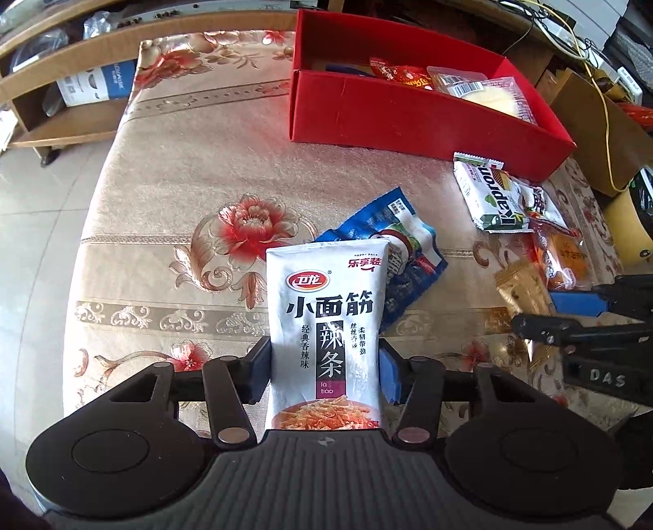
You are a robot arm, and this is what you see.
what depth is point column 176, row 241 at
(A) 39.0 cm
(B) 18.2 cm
B
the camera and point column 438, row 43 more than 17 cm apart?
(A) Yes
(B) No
A
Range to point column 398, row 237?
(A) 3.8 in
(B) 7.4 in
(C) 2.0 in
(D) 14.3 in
B
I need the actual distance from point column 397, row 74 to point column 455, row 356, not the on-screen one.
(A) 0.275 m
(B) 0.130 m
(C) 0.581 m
A
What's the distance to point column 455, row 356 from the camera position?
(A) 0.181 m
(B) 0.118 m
A
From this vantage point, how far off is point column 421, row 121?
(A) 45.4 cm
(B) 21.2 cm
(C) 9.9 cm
B
